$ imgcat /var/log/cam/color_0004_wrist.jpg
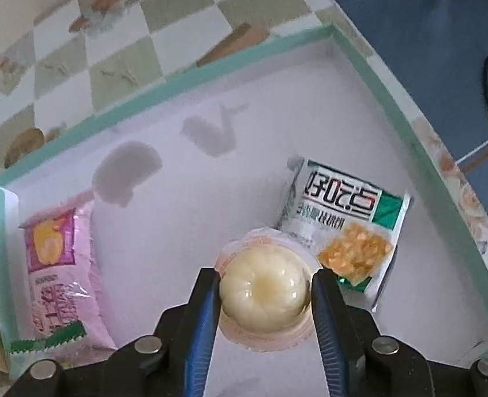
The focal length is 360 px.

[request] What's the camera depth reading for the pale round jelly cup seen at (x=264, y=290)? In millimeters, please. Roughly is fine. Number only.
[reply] 115
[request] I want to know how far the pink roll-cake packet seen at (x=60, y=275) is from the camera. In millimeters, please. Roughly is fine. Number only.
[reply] 184
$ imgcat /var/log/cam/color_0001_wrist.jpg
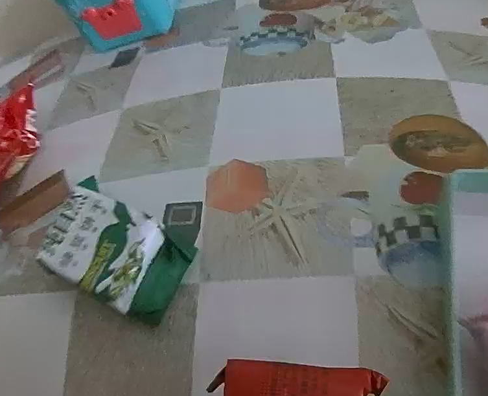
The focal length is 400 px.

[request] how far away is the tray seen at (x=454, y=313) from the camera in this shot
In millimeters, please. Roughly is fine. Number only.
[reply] 110
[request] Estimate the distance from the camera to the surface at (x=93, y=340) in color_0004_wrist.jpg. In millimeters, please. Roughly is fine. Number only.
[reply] 176
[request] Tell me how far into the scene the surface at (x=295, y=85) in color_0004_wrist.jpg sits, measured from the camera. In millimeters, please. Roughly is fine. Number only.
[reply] 236
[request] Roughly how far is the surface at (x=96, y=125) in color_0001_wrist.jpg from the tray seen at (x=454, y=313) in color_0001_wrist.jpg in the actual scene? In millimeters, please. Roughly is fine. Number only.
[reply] 229
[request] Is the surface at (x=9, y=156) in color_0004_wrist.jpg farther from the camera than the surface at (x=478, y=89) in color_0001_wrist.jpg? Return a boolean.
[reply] True
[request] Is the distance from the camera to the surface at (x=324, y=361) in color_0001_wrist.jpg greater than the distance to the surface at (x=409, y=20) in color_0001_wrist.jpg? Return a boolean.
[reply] False
